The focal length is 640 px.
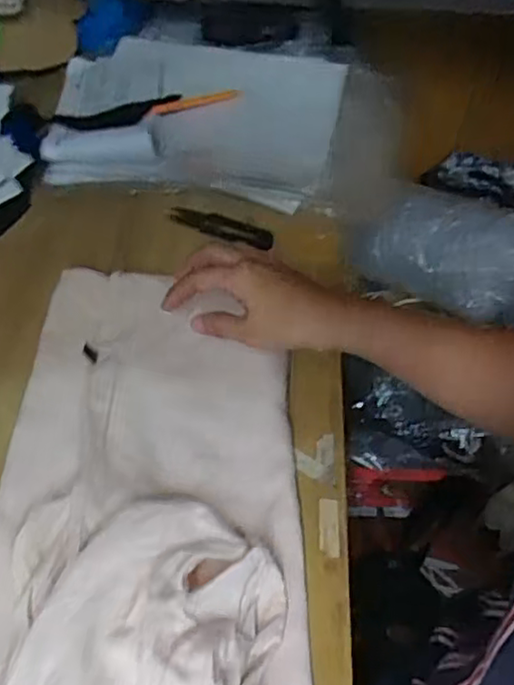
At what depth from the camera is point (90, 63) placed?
701 mm

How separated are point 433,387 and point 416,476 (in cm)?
51.6

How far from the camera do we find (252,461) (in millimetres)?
418

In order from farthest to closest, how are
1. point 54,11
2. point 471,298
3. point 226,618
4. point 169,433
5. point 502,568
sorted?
point 502,568
point 471,298
point 54,11
point 169,433
point 226,618

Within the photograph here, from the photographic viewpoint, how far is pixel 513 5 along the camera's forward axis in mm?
717

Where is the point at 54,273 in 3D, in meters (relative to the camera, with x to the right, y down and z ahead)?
(-0.186, -0.063, 0.580)

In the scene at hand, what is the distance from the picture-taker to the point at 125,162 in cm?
58.9

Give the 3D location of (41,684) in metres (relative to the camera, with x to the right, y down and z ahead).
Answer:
(-0.106, 0.168, 0.305)

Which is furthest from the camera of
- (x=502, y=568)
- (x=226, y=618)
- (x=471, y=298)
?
(x=502, y=568)

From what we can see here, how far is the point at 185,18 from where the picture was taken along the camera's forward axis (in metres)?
0.750

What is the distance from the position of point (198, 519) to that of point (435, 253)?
1.712ft

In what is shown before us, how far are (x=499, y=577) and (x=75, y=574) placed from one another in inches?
42.00

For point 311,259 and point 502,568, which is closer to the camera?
point 311,259

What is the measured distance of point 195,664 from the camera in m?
0.307

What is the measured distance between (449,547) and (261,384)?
94.0 cm

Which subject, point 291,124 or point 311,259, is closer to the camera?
point 311,259

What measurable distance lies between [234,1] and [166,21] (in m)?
0.085

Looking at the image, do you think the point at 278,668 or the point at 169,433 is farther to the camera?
the point at 169,433

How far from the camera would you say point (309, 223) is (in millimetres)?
569

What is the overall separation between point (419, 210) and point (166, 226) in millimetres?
384

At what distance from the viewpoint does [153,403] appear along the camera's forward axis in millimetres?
443

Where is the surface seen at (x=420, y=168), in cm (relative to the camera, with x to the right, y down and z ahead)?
(26.2, -28.0, 107.0)

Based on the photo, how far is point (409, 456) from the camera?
0.874 meters
